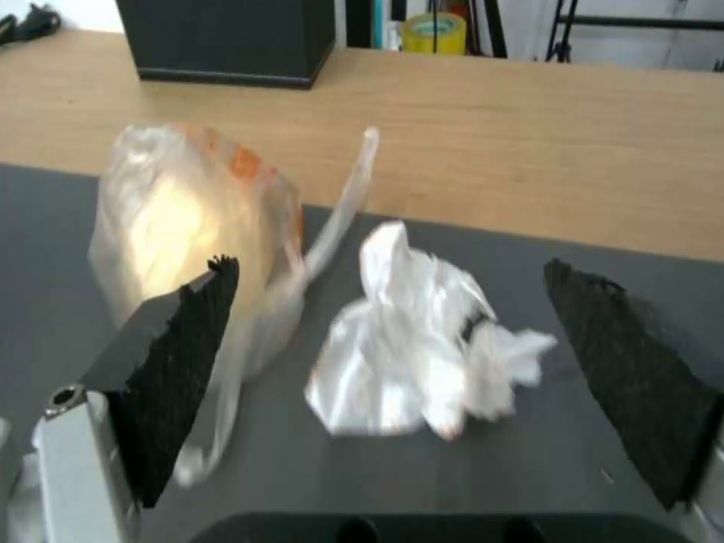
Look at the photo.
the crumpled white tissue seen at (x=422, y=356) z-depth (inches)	6.0
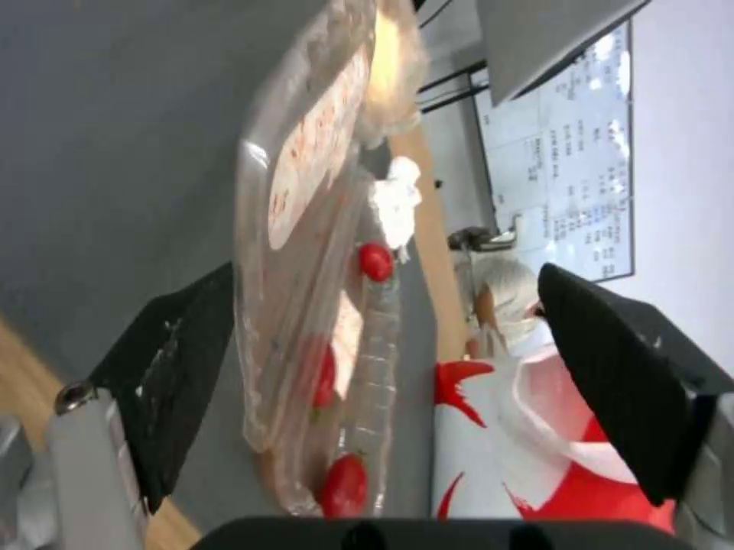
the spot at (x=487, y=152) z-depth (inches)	119.8
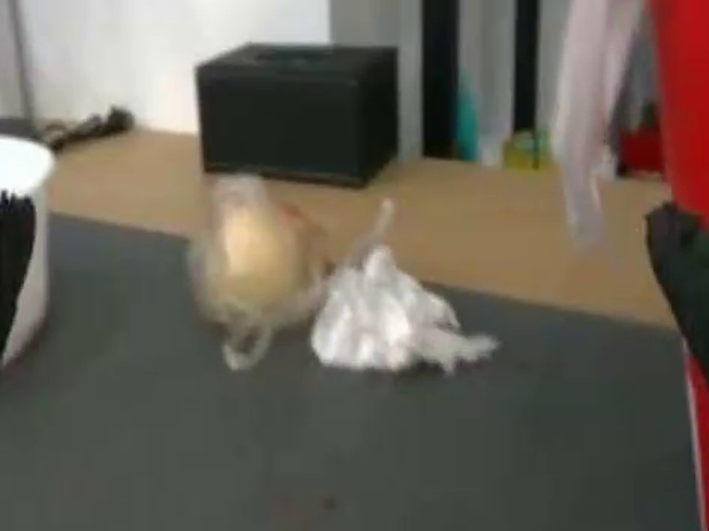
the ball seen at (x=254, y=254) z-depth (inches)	20.0
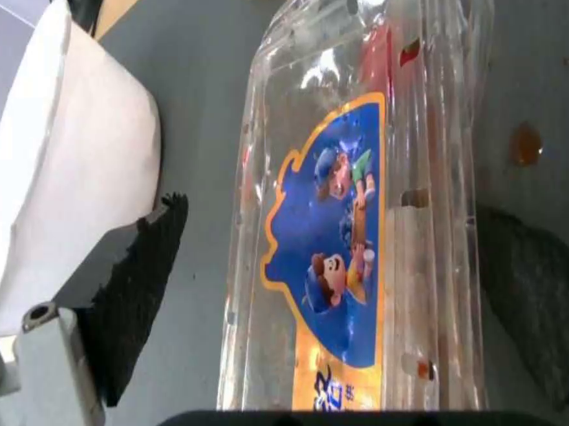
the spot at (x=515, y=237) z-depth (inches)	3.5
